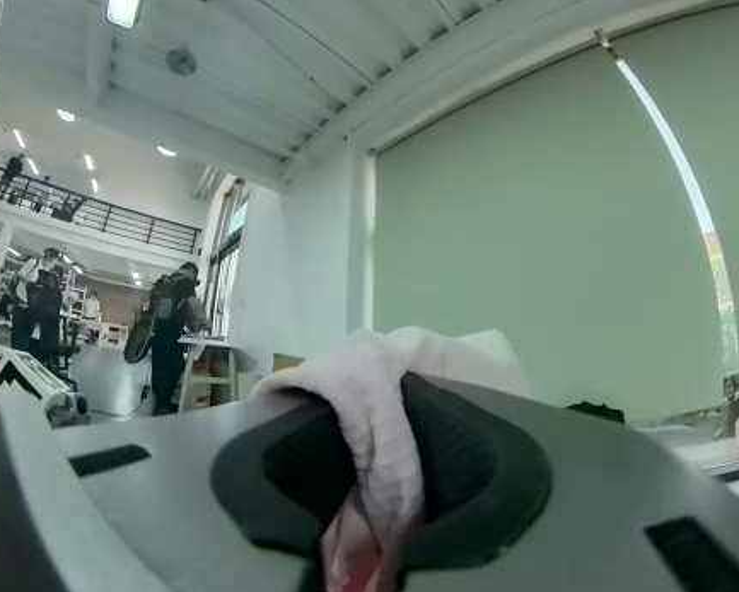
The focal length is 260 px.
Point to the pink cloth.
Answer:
(367, 394)

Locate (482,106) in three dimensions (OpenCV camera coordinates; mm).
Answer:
(702, -1156, 1236)

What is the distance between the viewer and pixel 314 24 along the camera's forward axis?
3.491 feet

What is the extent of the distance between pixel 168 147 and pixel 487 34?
2.803 meters

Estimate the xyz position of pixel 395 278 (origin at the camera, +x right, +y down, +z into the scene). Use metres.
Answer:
(0.163, -0.106, 1.644)

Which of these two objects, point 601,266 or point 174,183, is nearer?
point 601,266

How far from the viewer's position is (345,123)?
1792 mm

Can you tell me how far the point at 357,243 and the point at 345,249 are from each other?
103 millimetres

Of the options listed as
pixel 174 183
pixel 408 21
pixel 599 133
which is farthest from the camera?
pixel 174 183

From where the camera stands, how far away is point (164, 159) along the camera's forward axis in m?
5.425

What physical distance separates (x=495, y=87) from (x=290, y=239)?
6.730 ft

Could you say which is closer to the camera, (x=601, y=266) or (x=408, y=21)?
(x=601, y=266)

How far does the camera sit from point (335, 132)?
6.209 feet

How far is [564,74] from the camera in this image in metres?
0.853

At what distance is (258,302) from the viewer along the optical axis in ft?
8.823

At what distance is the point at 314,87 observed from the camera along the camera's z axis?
1.587 metres

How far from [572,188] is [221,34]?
2.360 metres

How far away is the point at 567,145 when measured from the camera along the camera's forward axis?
35.52 inches
